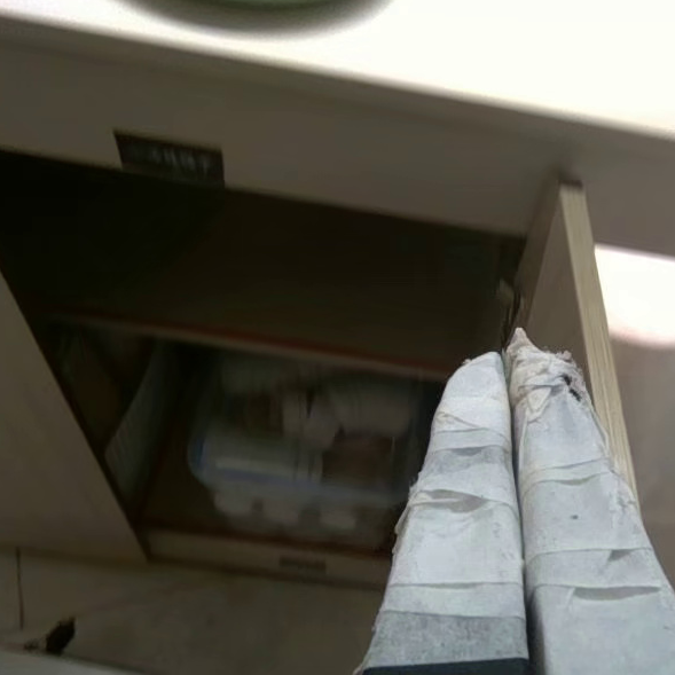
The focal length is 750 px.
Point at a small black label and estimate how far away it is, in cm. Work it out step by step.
Location: (162, 158)
Edges: (118, 150), (222, 170)
Size in the image = sqrt((222 - 118)^2 + (170 - 150)^2) = 106 px
Real size: about 6.7 cm
Distance from the camera = focal length * real size / size in the image = 750 * 6.7 / 106 = 47.4 cm
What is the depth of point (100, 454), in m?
0.841
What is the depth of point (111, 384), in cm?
97.7
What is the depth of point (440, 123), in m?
0.434
